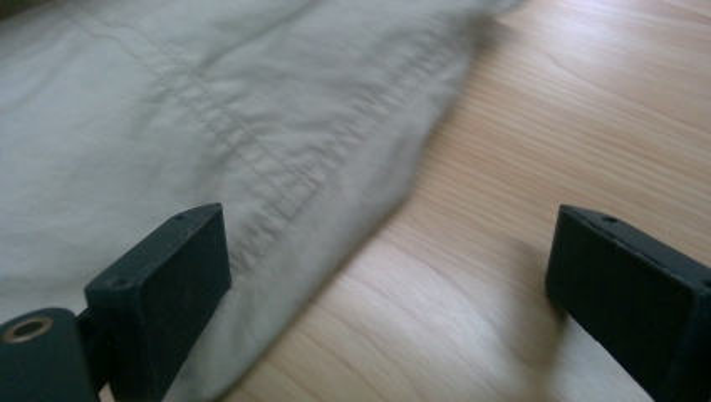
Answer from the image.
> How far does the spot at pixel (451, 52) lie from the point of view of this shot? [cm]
About 13.1 centimeters.
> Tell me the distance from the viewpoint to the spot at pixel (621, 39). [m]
About 0.143 meters.
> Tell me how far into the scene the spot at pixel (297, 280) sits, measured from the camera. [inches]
About 3.9 inches.
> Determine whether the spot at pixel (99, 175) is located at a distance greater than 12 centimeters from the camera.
No.
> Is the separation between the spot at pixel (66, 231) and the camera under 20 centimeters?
Yes.
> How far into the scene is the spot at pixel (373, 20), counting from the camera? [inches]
About 4.9 inches.
